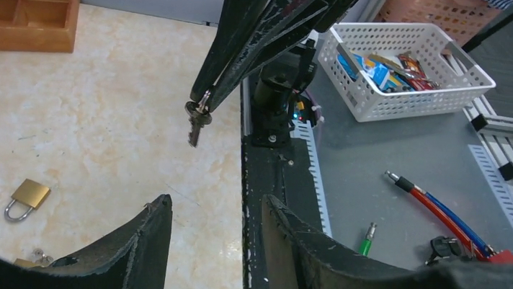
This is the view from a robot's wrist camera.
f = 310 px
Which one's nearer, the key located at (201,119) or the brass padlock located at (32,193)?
key
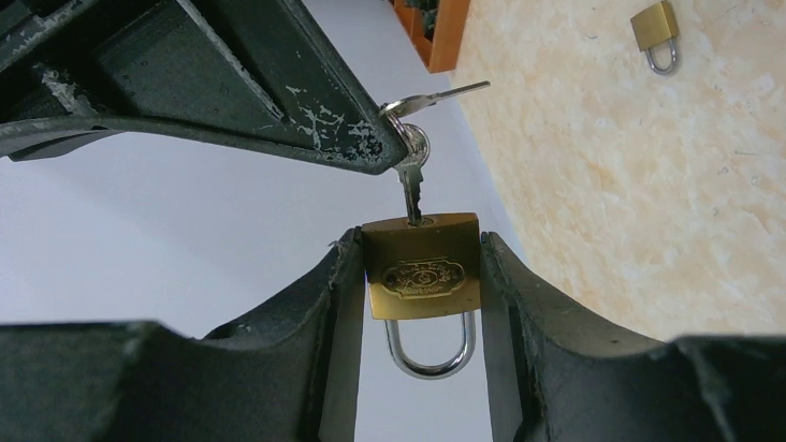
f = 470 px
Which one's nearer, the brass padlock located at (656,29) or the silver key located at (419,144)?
silver key
